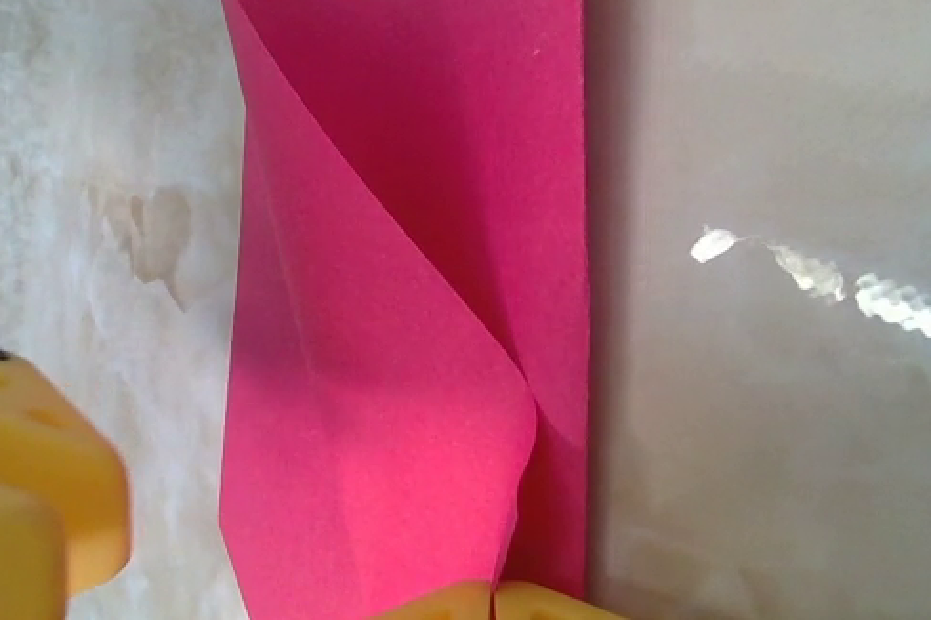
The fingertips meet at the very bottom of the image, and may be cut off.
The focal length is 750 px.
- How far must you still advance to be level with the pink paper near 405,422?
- Roughly 1.0 inches
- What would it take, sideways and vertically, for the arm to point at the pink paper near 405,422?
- 0.5 inches to the left and 0.5 inches up
